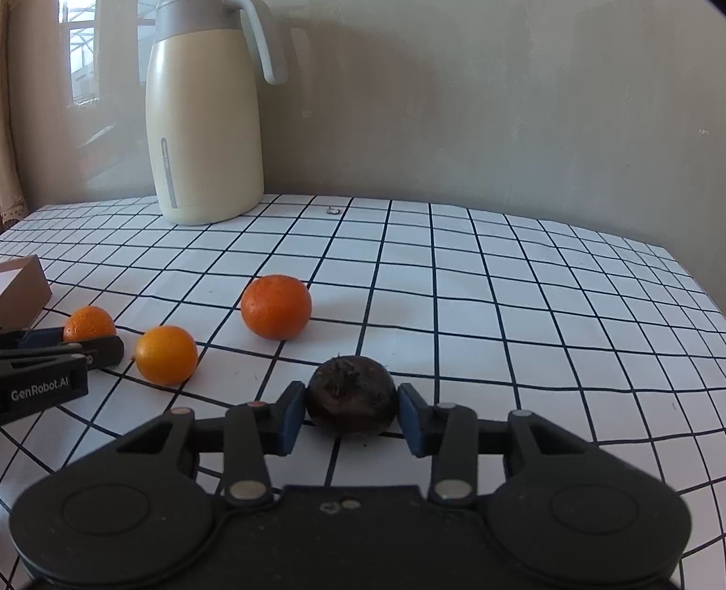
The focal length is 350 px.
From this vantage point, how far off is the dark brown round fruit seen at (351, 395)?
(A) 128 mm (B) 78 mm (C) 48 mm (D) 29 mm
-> (A)
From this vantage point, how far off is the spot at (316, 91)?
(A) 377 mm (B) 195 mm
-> (A)
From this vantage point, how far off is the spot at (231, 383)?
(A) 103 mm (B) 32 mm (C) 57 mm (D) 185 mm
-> (D)
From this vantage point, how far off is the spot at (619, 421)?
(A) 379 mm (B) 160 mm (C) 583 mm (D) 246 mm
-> (B)
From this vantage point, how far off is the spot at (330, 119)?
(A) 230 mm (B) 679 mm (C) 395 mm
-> (C)
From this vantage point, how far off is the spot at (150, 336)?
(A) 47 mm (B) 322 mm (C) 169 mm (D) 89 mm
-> (C)
